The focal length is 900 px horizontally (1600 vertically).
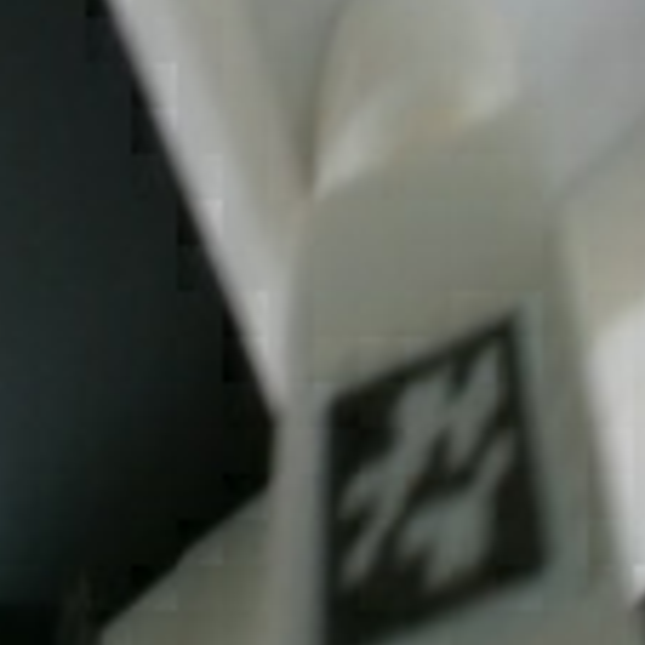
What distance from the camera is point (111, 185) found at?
6.07 inches

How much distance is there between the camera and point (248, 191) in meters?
0.124

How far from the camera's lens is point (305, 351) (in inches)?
3.78

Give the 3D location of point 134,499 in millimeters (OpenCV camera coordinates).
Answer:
(-34, 18, 174)

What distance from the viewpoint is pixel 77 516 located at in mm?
175

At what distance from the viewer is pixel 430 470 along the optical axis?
84 millimetres

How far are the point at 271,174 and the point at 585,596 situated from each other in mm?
74

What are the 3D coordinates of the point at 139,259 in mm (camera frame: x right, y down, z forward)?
(-31, -6, 159)

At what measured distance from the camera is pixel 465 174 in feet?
0.341

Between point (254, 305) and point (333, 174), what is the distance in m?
0.015

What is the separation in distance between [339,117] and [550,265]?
4.2 cm

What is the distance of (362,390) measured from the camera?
9.1 cm

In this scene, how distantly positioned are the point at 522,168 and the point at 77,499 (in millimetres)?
102

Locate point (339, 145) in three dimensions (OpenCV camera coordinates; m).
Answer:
(0.002, -0.014, 0.124)

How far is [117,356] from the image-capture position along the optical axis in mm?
164

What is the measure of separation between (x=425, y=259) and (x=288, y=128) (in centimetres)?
5.5

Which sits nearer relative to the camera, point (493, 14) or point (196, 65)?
point (196, 65)

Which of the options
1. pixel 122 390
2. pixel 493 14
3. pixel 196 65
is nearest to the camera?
pixel 196 65

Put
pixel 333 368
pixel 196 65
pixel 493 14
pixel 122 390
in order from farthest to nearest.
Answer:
1. pixel 122 390
2. pixel 493 14
3. pixel 196 65
4. pixel 333 368

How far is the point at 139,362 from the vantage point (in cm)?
16.5

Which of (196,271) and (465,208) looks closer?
(465,208)

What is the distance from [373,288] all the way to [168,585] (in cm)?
9.1

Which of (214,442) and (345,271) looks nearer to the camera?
(345,271)
